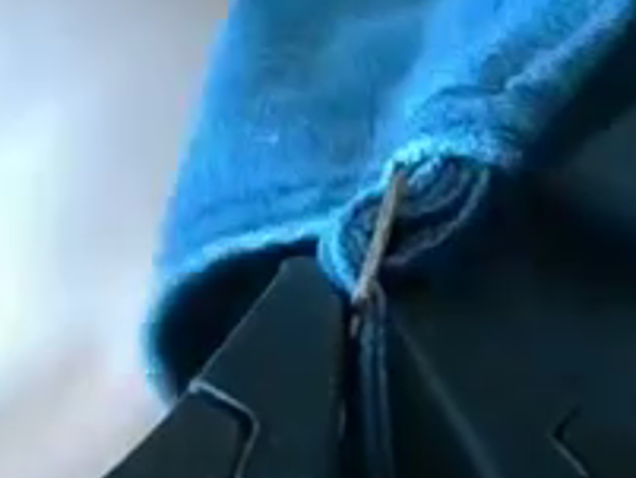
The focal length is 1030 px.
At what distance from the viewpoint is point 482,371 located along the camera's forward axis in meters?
0.08

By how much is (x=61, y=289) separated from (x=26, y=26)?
0.07 m

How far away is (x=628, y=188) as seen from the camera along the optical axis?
22.8 centimetres

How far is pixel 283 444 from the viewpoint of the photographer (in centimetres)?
6.9

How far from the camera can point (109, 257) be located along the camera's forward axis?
246 millimetres

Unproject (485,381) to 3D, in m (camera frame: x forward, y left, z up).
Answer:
(0.079, -0.013, -0.011)

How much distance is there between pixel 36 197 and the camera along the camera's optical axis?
0.24m

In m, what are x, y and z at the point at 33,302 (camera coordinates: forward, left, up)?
(0.251, 0.070, -0.015)

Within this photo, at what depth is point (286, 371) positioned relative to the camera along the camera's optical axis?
0.262ft

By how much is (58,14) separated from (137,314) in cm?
7.5

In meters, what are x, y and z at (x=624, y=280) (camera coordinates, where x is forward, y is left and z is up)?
(0.236, -0.069, -0.009)

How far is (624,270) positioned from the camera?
0.771 ft

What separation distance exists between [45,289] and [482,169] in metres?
0.17

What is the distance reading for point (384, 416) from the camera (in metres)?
0.09

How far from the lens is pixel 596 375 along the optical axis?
240 mm
